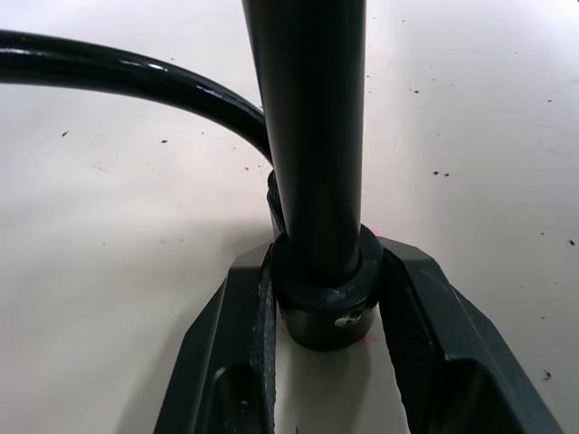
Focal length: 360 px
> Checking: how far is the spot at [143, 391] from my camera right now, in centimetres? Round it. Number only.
9
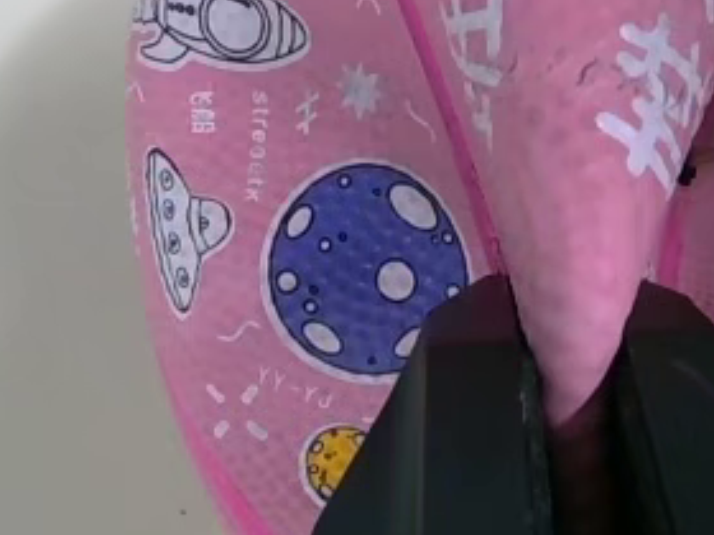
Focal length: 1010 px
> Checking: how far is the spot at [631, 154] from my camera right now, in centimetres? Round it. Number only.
7
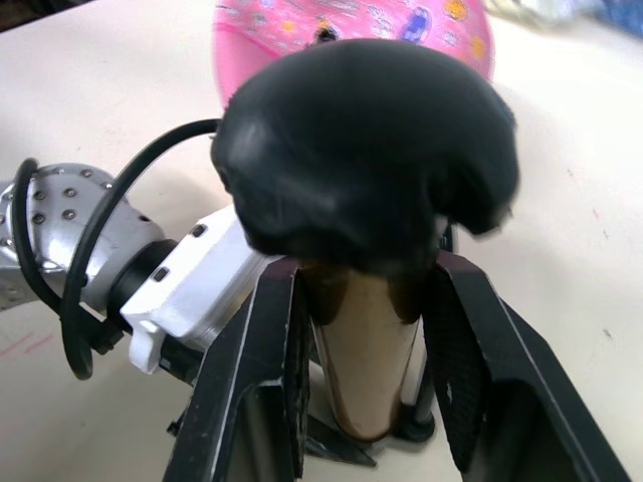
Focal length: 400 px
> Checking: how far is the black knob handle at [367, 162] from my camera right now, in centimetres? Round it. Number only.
6
